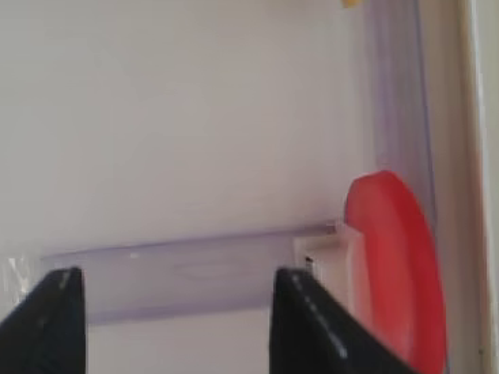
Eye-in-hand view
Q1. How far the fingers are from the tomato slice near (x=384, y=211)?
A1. 0.132 meters

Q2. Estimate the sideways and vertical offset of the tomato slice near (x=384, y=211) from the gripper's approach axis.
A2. 0.072 meters to the right / 0.037 meters down

